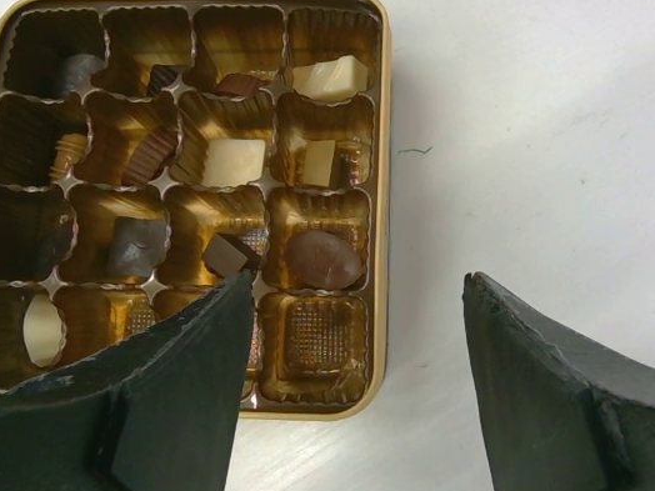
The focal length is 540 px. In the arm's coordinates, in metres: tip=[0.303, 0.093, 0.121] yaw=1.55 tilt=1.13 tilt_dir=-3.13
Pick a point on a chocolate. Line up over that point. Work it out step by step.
Chocolate: at (323, 257)
Where the gripper would land: (366, 303)
Gap right in the picture ≈ -0.020 m
Gap up in the picture ≈ 0.023 m
Picture right, in the arm's axes = (cos(yaw), sin(yaw)) = (cos(1.55), sin(1.55)) = (0.021, 1.000)
Picture up, in the arm's axes = (-sin(yaw), cos(yaw)) = (-1.000, 0.021)
Move = gap right · picture right + gap up · picture up = -0.020 · (0.021, 1.000) + 0.023 · (-1.000, 0.021) = (-0.023, -0.020) m
Goal = tip + move = (0.303, 0.093) + (-0.023, -0.020) = (0.280, 0.073) m
Length of the move = √((-0.023)² + (-0.020)²) = 0.030 m
Lined up already (within 0.02 m)? 0.030 ≥ 0.02, so no
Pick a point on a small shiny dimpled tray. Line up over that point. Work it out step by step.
Small shiny dimpled tray: at (183, 151)
Where the gripper would land: (366, 303)
Gap right in the picture ≈ -0.080 m
Gap up in the picture ≈ 0.065 m
Picture right, in the arm's axes = (cos(yaw), sin(yaw)) = (cos(1.55), sin(1.55)) = (0.021, 1.000)
Picture up, in the arm's axes = (-sin(yaw), cos(yaw)) = (-1.000, 0.021)
Move = gap right · picture right + gap up · picture up = -0.080 · (0.021, 1.000) + 0.065 · (-1.000, 0.021) = (-0.067, -0.079) m
Goal = tip + move = (0.303, 0.093) + (-0.067, -0.079) = (0.236, 0.014) m
Length of the move = √((-0.067)² + (-0.079)²) = 0.104 m
Lined up already (within 0.02 m)? 0.104 ≥ 0.02, so no
